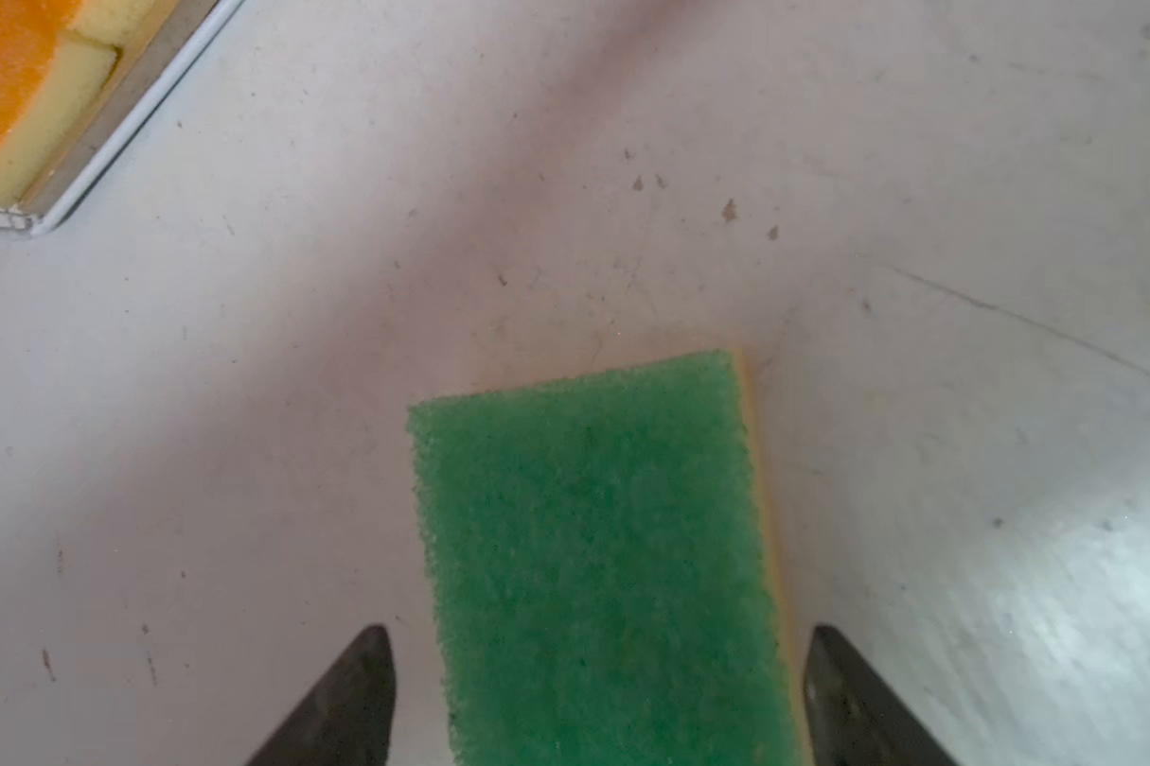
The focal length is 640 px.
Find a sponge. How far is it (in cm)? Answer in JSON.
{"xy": [593, 496], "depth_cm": 11.6}
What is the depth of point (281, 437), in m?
0.175
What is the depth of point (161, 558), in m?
0.195
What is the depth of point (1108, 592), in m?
0.103
